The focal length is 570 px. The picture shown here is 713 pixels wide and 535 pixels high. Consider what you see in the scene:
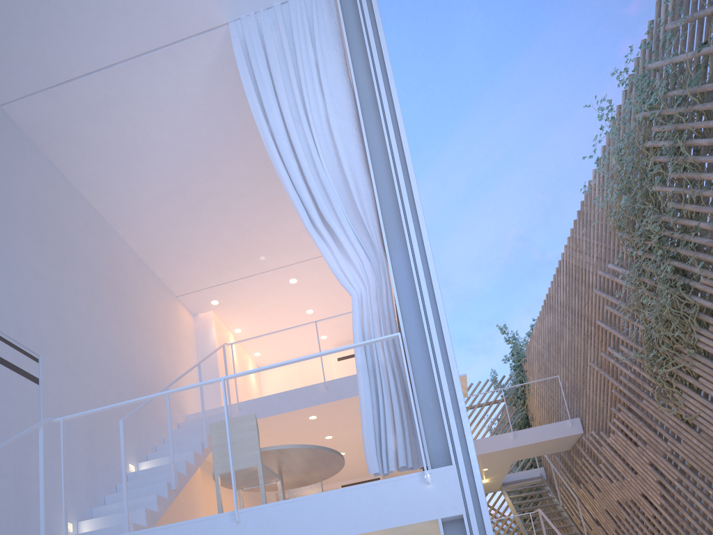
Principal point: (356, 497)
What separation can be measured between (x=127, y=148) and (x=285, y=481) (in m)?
2.11

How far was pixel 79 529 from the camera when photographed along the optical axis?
9.12 ft

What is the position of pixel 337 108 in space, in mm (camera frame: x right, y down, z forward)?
(-80, -1628, 2394)

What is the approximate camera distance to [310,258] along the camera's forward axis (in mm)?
4305

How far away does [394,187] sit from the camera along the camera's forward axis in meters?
2.21

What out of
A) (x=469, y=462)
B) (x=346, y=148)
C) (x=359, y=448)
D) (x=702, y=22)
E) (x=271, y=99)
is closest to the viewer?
(x=469, y=462)

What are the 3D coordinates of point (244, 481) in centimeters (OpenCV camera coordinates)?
(-45, -7, 230)

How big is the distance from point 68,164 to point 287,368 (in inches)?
106

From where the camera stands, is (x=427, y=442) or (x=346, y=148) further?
(x=346, y=148)

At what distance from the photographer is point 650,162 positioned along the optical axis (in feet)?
10.9

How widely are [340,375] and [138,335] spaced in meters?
2.18

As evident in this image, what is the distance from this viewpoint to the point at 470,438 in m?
1.85

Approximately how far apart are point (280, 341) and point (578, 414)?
3.03 m

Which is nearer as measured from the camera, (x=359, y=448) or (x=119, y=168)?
(x=119, y=168)

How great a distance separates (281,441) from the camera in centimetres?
460

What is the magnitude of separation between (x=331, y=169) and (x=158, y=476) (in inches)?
69.3

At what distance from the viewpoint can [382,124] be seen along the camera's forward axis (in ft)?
7.21

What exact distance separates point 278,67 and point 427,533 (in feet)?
7.02

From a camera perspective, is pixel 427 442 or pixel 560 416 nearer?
pixel 427 442

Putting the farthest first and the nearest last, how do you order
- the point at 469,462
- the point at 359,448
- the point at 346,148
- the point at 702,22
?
the point at 359,448 > the point at 702,22 > the point at 346,148 > the point at 469,462

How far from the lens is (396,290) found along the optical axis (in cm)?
207

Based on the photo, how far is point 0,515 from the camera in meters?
2.34

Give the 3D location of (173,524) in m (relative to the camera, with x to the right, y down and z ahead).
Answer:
(-0.64, 0.09, 2.01)
